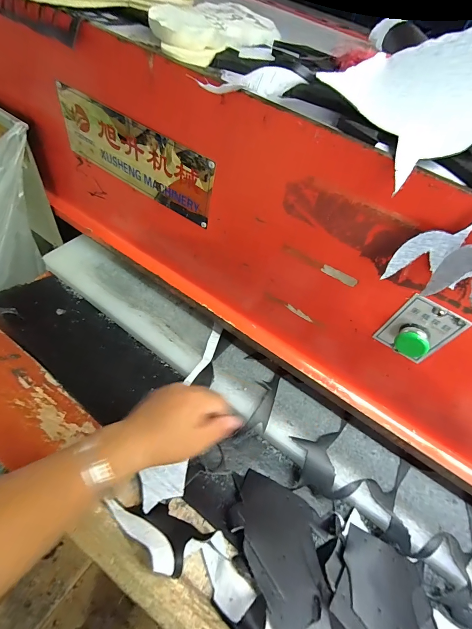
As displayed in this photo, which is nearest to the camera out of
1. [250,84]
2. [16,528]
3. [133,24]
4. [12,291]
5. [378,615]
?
[250,84]

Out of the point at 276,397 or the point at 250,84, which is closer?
the point at 250,84

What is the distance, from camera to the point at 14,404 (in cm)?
45.6

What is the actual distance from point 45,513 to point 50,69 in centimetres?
52.4

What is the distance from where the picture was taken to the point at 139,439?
0.311 metres

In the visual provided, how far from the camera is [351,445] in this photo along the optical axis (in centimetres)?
50.1

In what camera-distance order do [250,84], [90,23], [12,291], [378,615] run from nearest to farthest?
[250,84]
[90,23]
[378,615]
[12,291]

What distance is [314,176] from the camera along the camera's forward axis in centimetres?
29.4

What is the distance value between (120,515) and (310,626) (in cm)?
25.0

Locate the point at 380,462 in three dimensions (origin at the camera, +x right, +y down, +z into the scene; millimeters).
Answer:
(224, 223, 496)

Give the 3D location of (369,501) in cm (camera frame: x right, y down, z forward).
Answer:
(19.0, 26.0, 46.2)

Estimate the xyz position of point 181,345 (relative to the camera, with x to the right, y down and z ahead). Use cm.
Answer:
(-9.4, 5.0, 54.2)

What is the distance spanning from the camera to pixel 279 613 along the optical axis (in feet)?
1.254

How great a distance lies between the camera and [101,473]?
11.53 inches

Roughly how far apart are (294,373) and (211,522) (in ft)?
0.775

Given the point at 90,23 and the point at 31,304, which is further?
the point at 31,304

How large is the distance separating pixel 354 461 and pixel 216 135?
0.494 metres

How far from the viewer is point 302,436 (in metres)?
0.492

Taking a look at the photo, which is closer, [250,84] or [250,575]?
[250,84]

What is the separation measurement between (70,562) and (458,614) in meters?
1.074

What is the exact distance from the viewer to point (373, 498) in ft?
1.521

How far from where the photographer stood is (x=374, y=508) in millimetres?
457

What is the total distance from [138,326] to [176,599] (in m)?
0.358
